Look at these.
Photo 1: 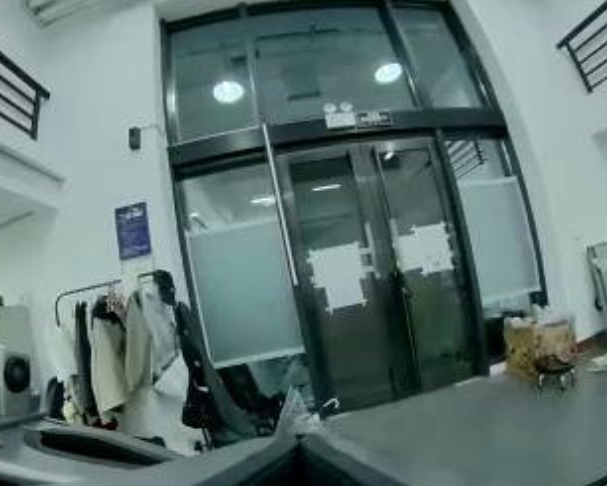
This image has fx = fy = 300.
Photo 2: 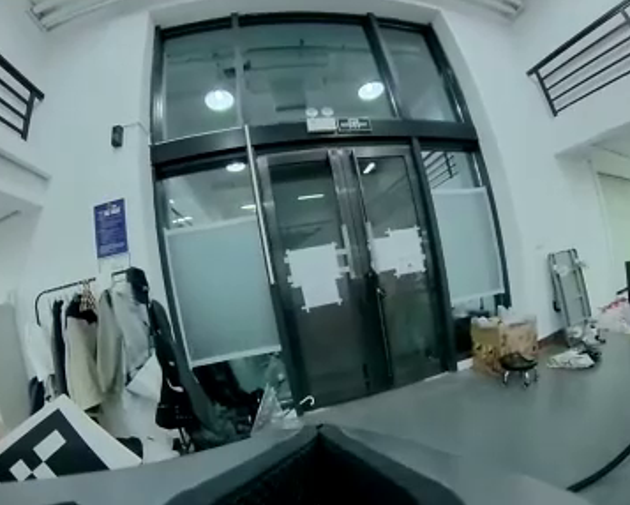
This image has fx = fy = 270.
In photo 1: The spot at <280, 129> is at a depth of 2.74 m.
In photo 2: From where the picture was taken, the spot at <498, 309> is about 2.38 m away.
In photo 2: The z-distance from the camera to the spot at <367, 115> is 2.82 m.
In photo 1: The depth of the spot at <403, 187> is 2.78 m.
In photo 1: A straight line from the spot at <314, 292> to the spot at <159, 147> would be 1.90 m long.
